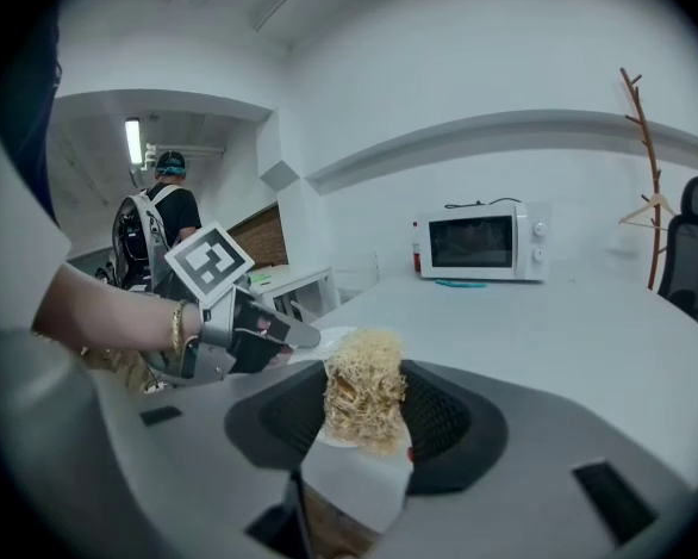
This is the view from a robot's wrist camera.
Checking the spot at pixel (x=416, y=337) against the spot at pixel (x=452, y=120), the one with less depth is the spot at pixel (x=416, y=337).
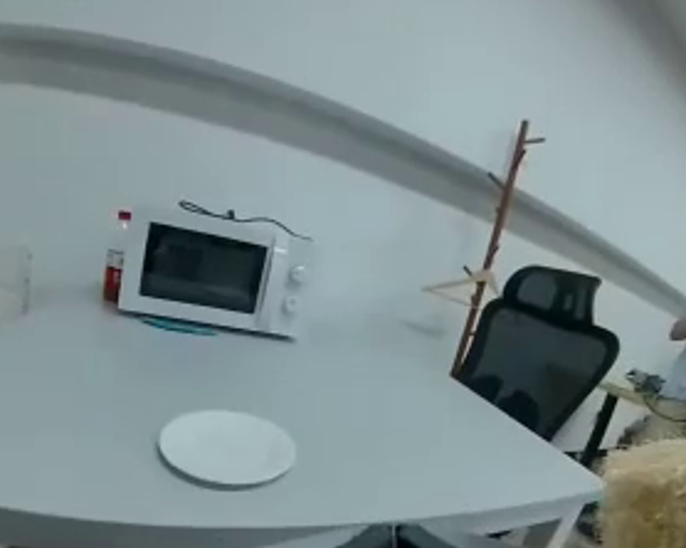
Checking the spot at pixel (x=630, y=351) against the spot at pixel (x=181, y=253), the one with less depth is the spot at pixel (x=181, y=253).
